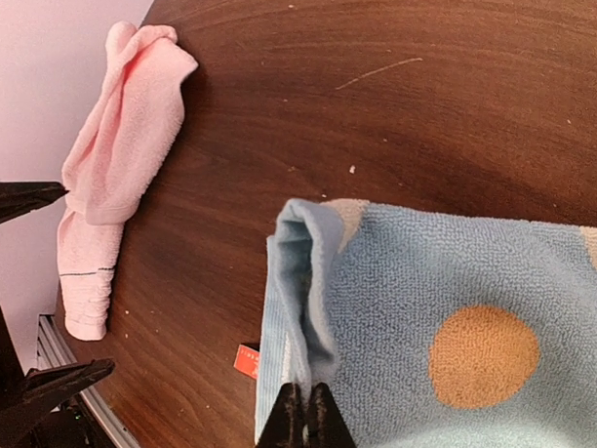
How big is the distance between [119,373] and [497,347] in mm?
315

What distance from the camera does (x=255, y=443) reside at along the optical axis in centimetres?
18.2

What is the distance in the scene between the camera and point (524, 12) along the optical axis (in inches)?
5.20

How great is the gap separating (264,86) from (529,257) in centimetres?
19.4

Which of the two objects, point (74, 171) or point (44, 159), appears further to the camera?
point (44, 159)

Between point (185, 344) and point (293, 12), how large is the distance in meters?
0.263

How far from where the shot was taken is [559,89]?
12.2 centimetres

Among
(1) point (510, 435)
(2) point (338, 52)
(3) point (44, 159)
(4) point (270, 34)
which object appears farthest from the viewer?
(3) point (44, 159)

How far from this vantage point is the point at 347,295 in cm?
13.3

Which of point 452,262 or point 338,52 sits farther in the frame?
point 338,52

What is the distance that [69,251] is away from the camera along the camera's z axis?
330 millimetres

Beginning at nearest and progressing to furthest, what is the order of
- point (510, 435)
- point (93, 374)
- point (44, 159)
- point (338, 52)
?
1. point (510, 435)
2. point (93, 374)
3. point (338, 52)
4. point (44, 159)

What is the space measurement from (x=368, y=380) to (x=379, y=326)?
2.3 centimetres

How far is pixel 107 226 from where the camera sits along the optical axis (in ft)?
0.917

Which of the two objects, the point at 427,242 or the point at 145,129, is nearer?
the point at 427,242

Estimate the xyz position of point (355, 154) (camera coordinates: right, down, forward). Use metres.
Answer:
(0.031, -0.038, 0.177)

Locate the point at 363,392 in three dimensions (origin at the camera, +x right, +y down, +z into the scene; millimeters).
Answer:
(26, 69, 122)

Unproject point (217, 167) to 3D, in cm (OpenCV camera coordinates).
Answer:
(-5.8, -4.0, 23.0)

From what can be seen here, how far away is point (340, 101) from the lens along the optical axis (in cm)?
18.6

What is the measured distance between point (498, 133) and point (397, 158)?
2.17 inches

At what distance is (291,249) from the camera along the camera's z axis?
0.325 ft

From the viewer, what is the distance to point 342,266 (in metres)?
0.135

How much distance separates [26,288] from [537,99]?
2.047 ft
